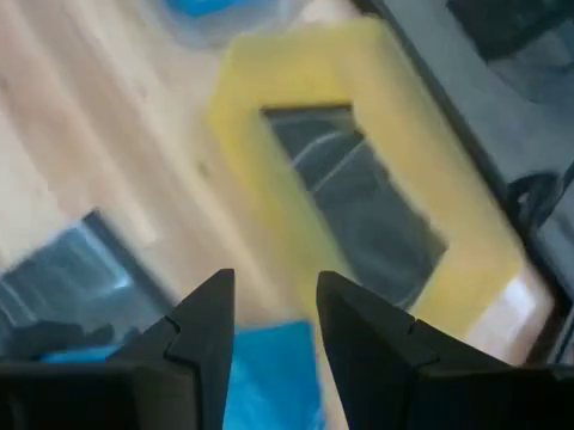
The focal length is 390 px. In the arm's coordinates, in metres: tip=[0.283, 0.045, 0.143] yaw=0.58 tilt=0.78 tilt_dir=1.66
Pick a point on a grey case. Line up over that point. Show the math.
Grey case: at (61, 287)
Going straight down, the gripper lands at: (152, 314)
Error right in the picture ≈ -0.055 m
Error up in the picture ≈ 0.013 m
Picture right, in the arm's axes = (cos(yaw), sin(yaw)) = (cos(0.58), sin(0.58)) = (0.836, 0.548)
Picture up, in the arm's axes = (-sin(yaw), cos(yaw)) = (-0.548, 0.836)
Move = error right × picture right + error up × picture up = -0.055 × (0.836, 0.548) + 0.013 × (-0.548, 0.836) = (-0.053, -0.019) m
Goal = tip + move = (0.283, 0.045) + (-0.053, -0.019) = (0.230, 0.026) m
Distance to move = √((-0.053)² + (-0.019)²) = 0.056 m
Lined up to begin with (within 0.02 m)? 0.056 ≥ 0.02, so no
